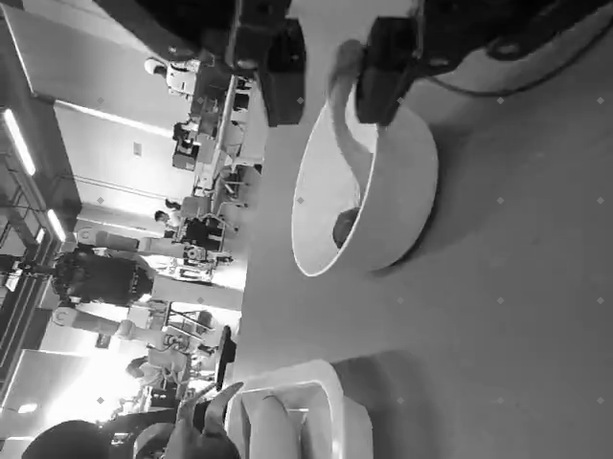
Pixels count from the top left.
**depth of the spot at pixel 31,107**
around 5.32 meters

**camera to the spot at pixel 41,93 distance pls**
around 5.30 meters

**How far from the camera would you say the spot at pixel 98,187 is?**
around 6.82 meters

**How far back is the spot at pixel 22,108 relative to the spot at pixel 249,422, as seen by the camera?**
around 4.82 meters

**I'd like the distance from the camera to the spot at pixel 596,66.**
around 0.13 meters

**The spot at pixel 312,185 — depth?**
around 0.27 meters

